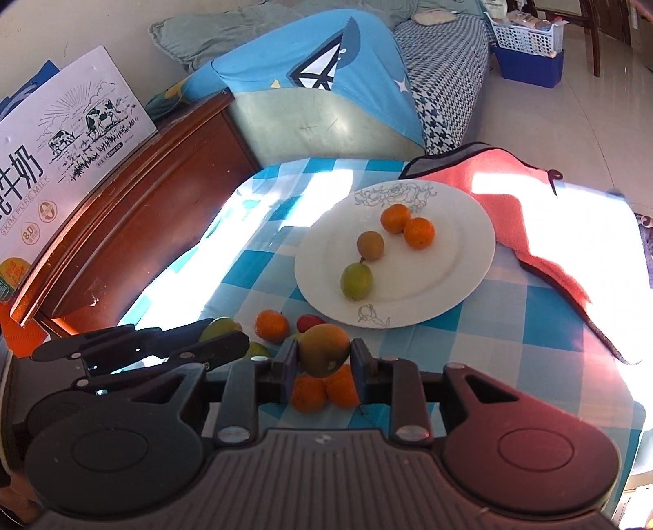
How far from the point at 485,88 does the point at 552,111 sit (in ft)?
1.387

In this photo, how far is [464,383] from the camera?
0.074 m

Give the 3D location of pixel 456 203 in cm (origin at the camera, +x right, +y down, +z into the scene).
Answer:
(14.3, -7.6, 29.7)

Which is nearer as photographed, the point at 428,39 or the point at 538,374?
the point at 538,374

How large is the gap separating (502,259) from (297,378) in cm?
21.0

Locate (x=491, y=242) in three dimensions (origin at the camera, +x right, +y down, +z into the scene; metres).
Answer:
(0.153, -0.028, 0.244)

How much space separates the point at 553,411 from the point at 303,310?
0.834 ft

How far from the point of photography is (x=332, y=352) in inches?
5.20

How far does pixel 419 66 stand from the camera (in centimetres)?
54.4

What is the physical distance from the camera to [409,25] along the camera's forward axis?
3.525ft

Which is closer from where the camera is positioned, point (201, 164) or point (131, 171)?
point (131, 171)

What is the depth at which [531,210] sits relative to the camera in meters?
0.241

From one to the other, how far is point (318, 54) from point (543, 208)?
0.332 m

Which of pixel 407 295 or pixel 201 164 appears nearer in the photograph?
pixel 407 295

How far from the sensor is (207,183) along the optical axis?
1.552ft

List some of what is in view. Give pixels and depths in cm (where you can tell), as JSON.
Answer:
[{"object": "orange-green fruit", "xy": [325, 353], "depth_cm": 13.2}, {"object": "plate", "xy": [461, 261], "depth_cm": 25.1}, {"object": "red cloth", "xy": [531, 220], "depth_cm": 23.8}, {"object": "milk carton box", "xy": [53, 135]}]

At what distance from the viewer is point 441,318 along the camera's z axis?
0.775ft

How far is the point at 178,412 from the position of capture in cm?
6.0
